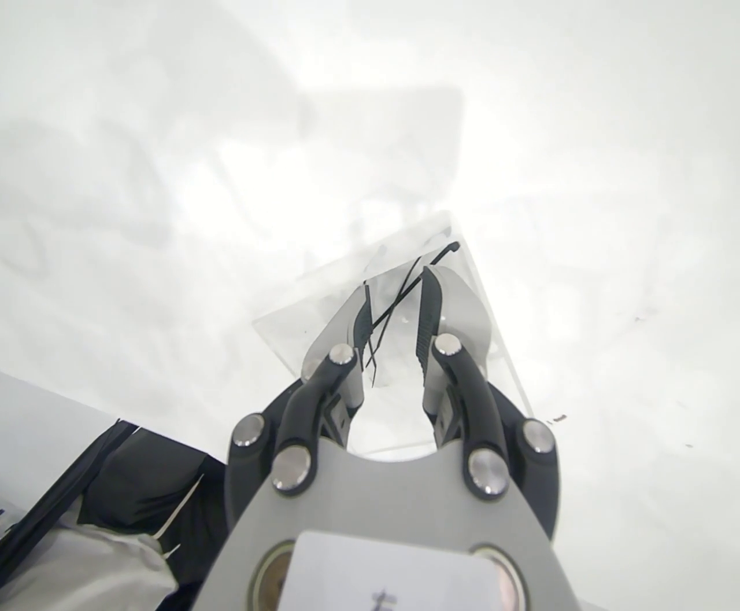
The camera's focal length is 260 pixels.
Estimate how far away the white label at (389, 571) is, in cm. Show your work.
Real size ≈ 3.8 cm
Opposite edges: (288, 571), (497, 571)
Size in pixels = 497 - 288 = 209 px
Depth = focal length * real size / size in pixels = 260 * 3.8 / 209 = 4.7 cm
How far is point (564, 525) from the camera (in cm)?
20.8
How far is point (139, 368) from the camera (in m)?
0.204
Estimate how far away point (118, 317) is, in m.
0.181
